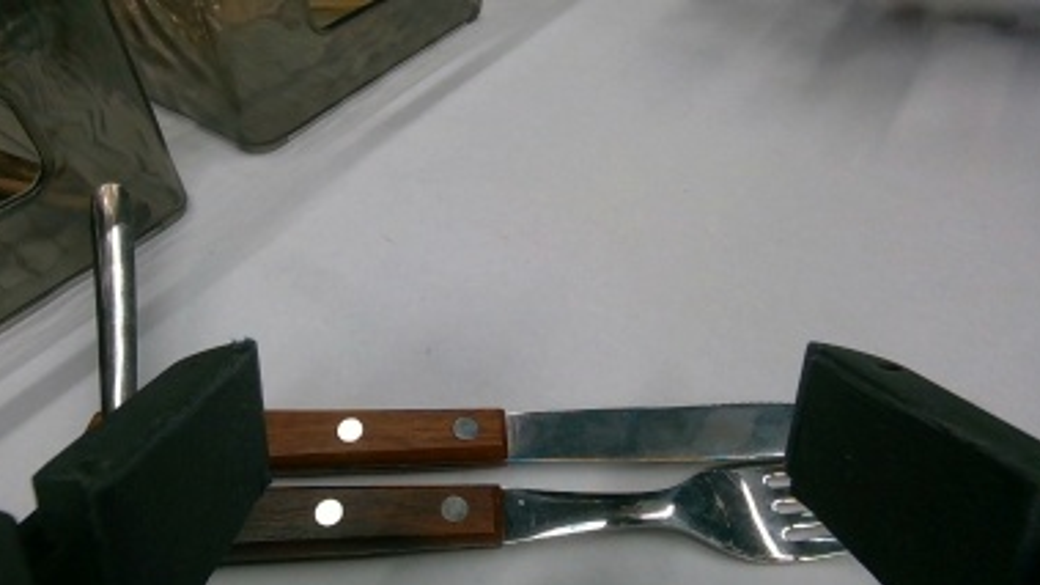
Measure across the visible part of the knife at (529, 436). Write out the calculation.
Actual size ≈ 1.2 cm
Edges: (529, 412), (530, 459)
Size in pixels = √((530 − 529)² + (459 − 412)²) = 47 px
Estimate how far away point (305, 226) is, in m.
0.20
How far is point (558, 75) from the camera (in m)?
0.26
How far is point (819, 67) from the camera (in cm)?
27.9
